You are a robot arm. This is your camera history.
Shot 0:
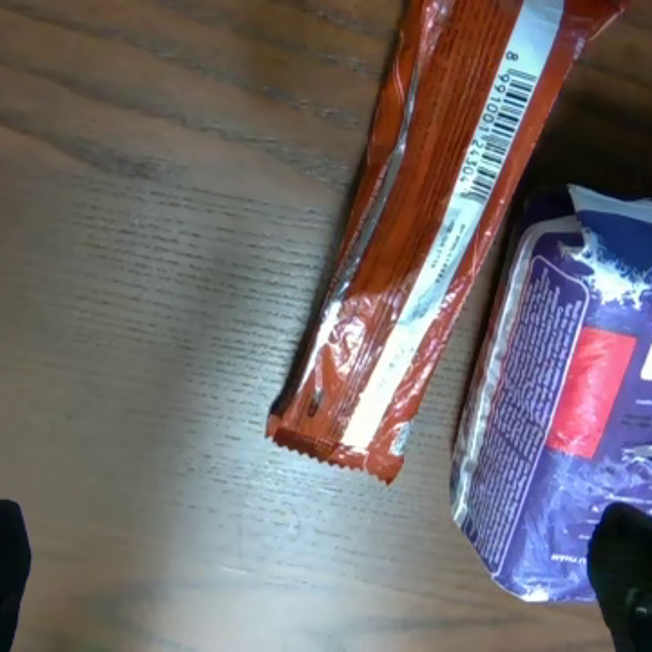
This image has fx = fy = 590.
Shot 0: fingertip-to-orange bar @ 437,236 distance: 9cm
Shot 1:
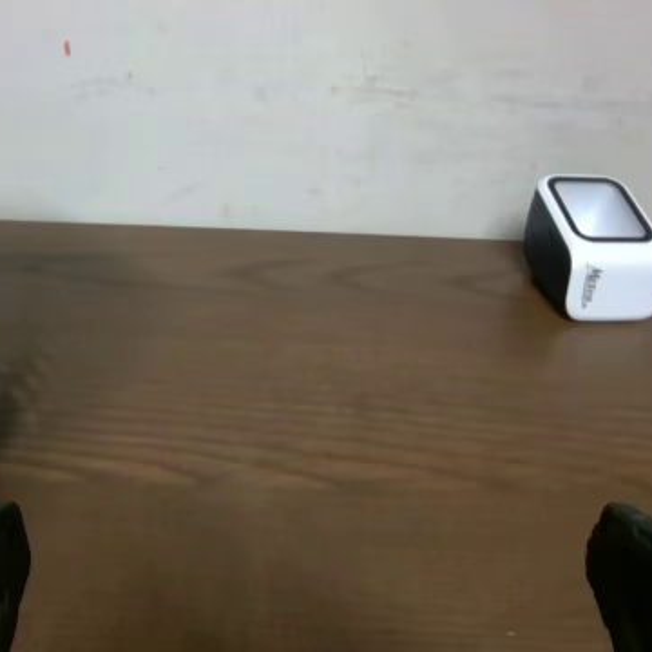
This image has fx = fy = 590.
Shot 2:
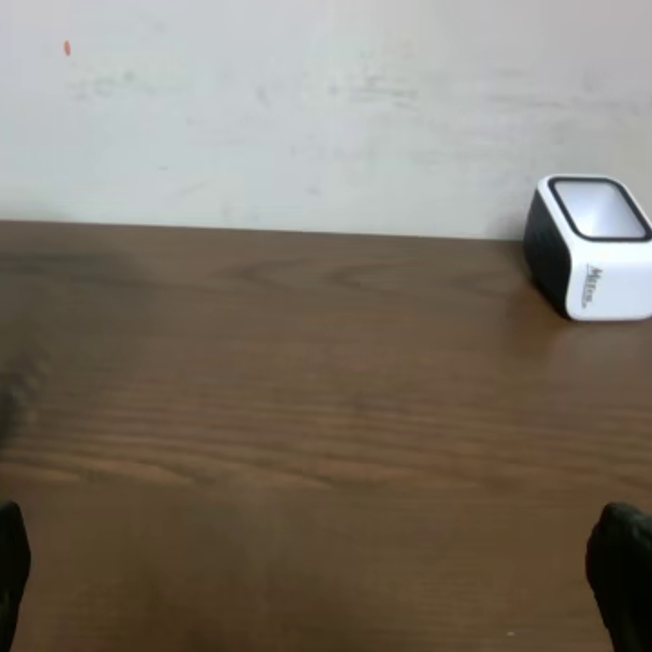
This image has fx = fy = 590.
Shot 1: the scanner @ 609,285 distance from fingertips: 44cm
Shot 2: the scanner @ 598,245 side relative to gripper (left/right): right
